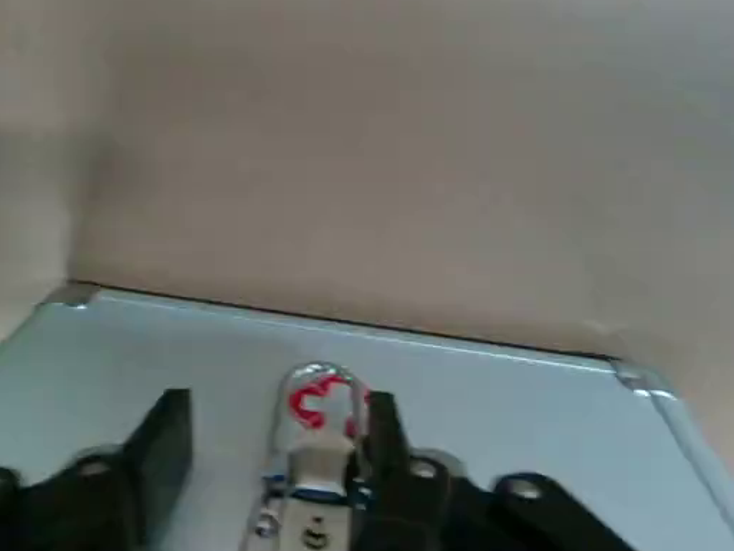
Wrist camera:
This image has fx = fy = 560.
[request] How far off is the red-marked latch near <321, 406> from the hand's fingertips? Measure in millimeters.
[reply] 20
